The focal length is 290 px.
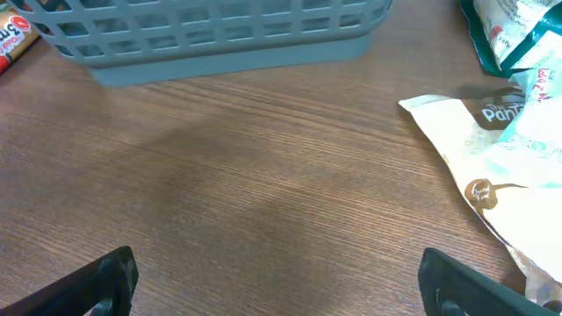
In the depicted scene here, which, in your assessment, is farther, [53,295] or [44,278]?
[44,278]

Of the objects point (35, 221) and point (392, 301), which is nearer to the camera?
point (392, 301)

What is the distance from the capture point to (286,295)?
18.2 centimetres

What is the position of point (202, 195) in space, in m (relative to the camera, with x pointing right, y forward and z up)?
(-0.061, 0.230, -0.031)

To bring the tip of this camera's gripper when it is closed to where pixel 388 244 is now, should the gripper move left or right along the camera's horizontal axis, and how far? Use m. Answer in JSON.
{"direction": "right", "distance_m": 0.076}

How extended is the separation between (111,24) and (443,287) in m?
0.299

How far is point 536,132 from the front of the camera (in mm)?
177

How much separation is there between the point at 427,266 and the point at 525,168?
0.472ft

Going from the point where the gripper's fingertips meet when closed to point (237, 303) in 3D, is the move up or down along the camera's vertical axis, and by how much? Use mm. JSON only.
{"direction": "down", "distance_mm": 58}

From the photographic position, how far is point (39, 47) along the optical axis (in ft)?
1.248

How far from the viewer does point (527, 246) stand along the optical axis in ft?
0.568

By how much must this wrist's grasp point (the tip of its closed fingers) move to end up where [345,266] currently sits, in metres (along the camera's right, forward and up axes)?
(0.045, 0.095, -0.038)

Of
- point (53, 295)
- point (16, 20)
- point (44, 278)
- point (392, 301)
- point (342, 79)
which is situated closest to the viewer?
point (53, 295)

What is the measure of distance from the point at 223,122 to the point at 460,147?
20.5 cm

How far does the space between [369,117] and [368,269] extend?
0.140 m

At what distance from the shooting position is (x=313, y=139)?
257mm

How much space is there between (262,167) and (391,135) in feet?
0.384

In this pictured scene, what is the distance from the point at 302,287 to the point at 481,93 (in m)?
0.253

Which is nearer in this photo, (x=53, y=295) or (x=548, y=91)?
(x=53, y=295)

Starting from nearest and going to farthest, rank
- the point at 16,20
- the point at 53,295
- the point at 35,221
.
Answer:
the point at 53,295 < the point at 35,221 < the point at 16,20

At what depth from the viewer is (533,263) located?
16.9cm

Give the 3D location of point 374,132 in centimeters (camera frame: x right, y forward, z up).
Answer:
(8.7, 25.7, 2.2)

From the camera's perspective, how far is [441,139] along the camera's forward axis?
0.229m

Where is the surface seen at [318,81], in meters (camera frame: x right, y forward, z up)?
(0.042, 0.303, 0.081)

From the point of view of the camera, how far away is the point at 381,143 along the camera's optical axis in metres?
0.249

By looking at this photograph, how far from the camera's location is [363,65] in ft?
1.031

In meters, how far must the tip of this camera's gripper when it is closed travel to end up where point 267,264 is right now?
0.107
